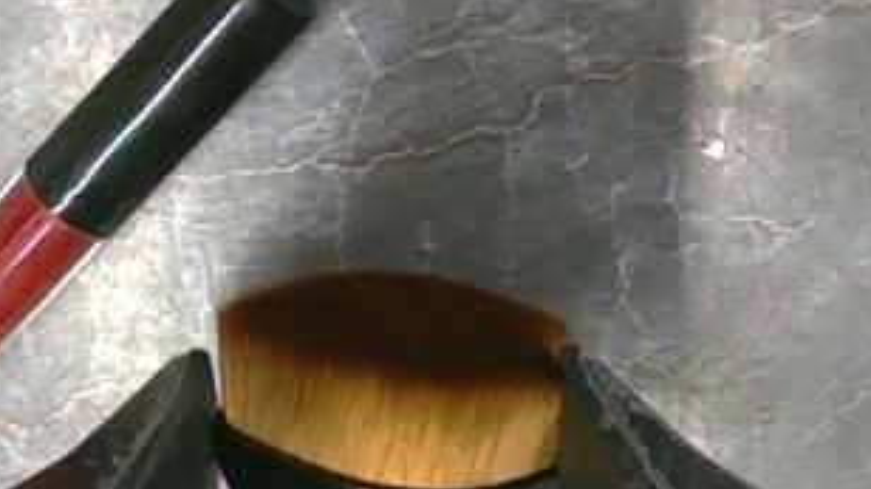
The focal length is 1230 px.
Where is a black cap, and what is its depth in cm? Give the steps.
Pixel: (236, 18)
Opposite edges: (130, 51), (211, 125)
Size in pixels = sqrt((211 - 130)^2 + (125 - 51)^2) = 110 px
Real size: about 1.3 cm
Depth = focal length * real size / size in pixels = 1230 * 1.3 / 110 = 14.5 cm
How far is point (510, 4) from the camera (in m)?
0.146
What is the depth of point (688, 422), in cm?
16.2
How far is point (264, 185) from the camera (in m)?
0.156
